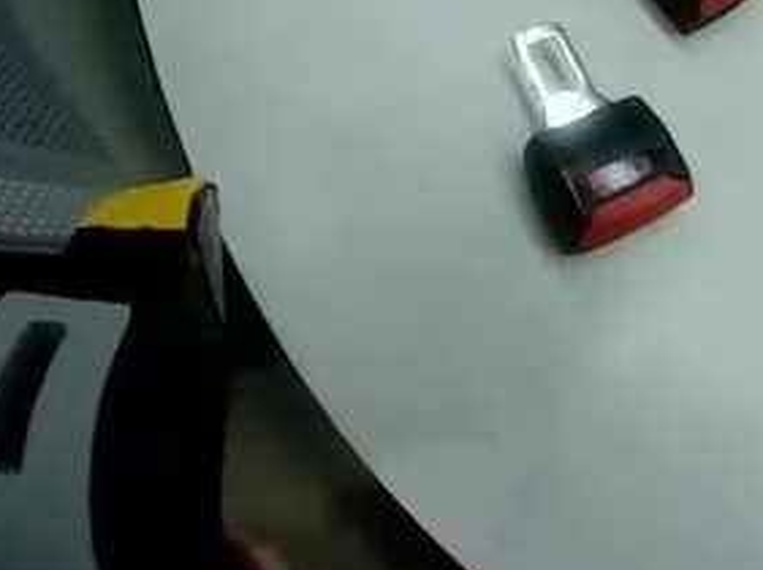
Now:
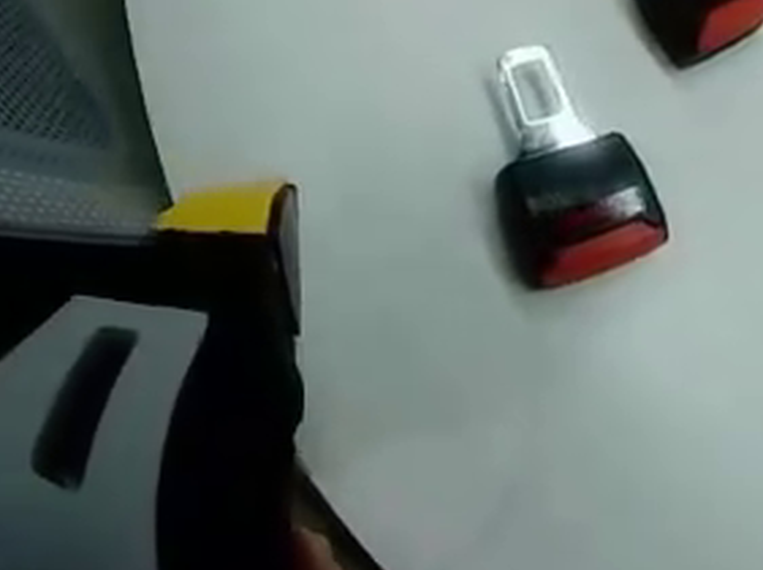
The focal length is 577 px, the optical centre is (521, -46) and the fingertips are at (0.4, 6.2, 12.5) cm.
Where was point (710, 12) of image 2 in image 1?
out of view
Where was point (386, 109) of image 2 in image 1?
[408, 93]
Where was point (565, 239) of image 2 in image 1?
[597, 202]
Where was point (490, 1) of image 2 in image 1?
out of view
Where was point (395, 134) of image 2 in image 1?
[419, 116]
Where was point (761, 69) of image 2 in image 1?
[760, 31]
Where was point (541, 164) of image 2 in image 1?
[566, 132]
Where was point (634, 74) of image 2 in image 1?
[641, 42]
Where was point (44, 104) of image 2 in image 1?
[47, 117]
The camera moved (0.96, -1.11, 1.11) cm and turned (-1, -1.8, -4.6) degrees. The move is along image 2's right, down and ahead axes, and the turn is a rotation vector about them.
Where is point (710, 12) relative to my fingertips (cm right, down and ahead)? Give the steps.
Same point in image 1: out of view, so can't triangulate
Depth by eye ≈ 22.6 cm
Right of the camera ≈ 7.7 cm
Down from the camera ≈ 2.4 cm
From the fingertips = (right, down, depth) − fingertips = (7.7, 2.4, 22.6) − (0.4, 6.2, 12.5) = (7.3, -3.8, 10.1) cm
Between the fingers? no
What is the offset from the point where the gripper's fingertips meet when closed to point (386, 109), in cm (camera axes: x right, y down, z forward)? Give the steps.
Same point in image 1: (408, 93)
Lens distortion: too large to triangulate
Depth by eye ≈ 21.0 cm
Right of the camera ≈ -5.1 cm
Down from the camera ≈ 5.9 cm
From the fingertips = (right, down, depth) − fingertips = (-5.1, 5.9, 21.0) − (0.4, 6.2, 12.5) = (-5.5, -0.3, 8.5) cm
Between the fingers? no
